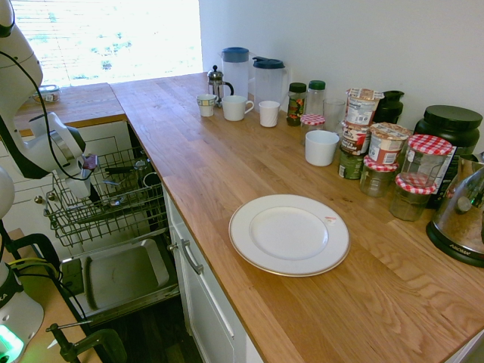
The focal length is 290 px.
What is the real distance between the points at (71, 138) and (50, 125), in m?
0.075
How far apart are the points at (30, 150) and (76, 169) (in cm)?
15.9
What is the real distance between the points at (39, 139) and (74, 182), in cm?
16.3
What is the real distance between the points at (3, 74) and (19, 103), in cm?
6.4
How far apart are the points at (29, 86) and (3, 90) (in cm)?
5.6
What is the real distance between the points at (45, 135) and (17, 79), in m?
0.197
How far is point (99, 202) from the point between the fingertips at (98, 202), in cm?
1.2
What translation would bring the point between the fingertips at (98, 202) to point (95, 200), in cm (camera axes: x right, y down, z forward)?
-0.1, -0.7, -2.0
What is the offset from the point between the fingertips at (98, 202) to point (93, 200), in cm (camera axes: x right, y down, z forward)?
-0.6, -1.0, -2.6
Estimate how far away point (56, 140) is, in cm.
78.5
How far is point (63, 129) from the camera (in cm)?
80.6
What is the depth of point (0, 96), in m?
0.638
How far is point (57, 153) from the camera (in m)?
0.782
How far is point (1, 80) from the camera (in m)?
0.637
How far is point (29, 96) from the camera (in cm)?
65.3
